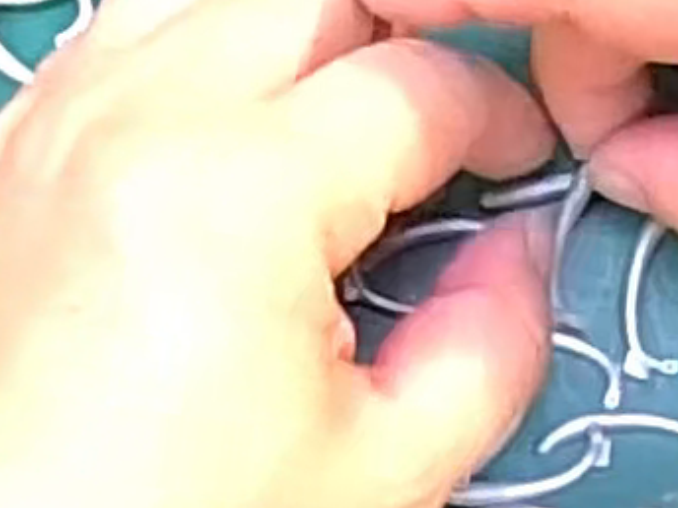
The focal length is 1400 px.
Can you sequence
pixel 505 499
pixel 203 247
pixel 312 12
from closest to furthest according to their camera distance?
pixel 203 247, pixel 312 12, pixel 505 499

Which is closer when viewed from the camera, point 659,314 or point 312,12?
point 312,12

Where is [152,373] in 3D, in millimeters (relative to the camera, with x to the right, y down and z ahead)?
(-23, 15, 177)

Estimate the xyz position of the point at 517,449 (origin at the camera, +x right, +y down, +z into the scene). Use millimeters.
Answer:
(30, 33, 234)

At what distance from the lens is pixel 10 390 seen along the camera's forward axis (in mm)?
187

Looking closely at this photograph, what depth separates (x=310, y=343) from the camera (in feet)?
0.600

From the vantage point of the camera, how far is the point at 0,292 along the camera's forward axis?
0.191 m

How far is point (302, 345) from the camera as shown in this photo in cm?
18.2

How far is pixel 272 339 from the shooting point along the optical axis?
0.587 ft

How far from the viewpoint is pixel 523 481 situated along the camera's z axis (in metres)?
0.233

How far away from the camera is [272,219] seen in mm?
177

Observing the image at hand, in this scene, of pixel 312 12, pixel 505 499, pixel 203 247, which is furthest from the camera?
pixel 505 499

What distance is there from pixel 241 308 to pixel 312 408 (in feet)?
0.058

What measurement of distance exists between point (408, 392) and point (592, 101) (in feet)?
0.186

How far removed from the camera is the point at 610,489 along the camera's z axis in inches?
9.06

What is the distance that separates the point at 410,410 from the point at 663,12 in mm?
64

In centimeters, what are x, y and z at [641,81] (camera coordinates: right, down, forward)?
(4.7, -2.7, 21.5)

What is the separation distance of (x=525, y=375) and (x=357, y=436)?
0.030m

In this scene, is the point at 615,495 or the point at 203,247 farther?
the point at 615,495

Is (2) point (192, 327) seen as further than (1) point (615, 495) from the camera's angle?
No

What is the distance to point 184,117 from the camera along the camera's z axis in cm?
18.2

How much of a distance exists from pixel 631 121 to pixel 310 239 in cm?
6.4

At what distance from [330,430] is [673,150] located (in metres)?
0.068
